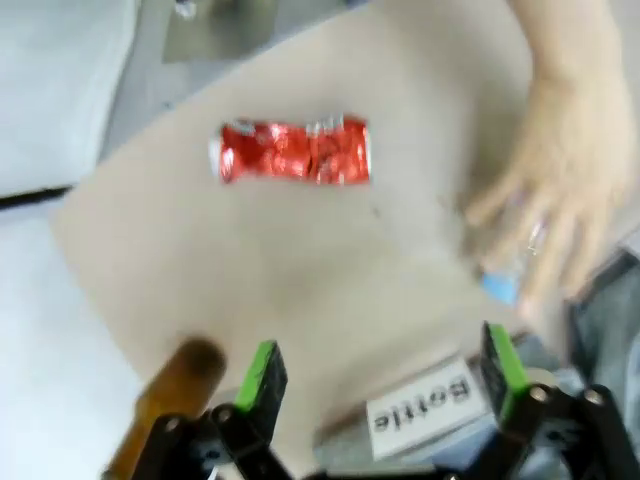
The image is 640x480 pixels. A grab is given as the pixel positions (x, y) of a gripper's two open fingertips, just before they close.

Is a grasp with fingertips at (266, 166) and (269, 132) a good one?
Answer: No

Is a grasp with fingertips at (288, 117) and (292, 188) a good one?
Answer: Yes

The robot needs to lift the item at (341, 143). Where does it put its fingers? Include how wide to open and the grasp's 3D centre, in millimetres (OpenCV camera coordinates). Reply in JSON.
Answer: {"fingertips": [[293, 113], [293, 191]], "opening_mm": 65, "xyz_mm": [-22, -75, 287]}

